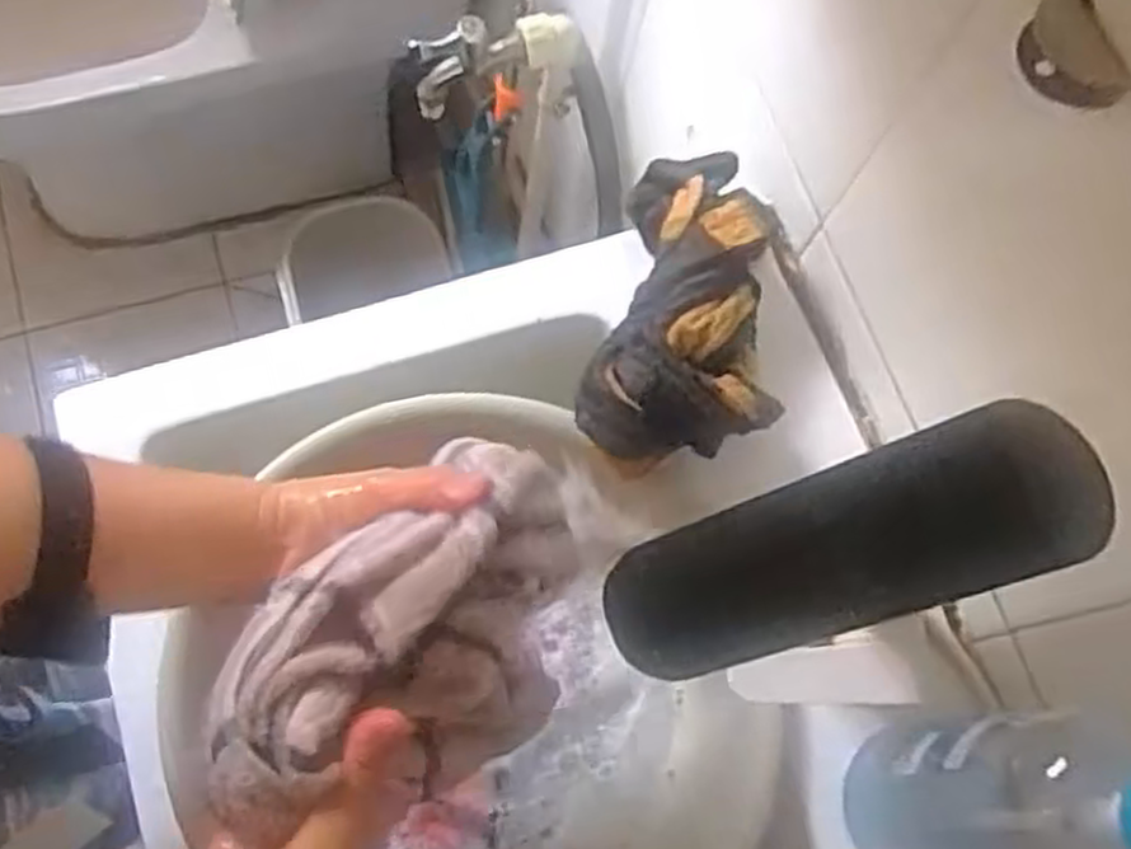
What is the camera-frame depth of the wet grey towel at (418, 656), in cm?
42.2
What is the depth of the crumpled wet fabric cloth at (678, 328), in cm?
57.9
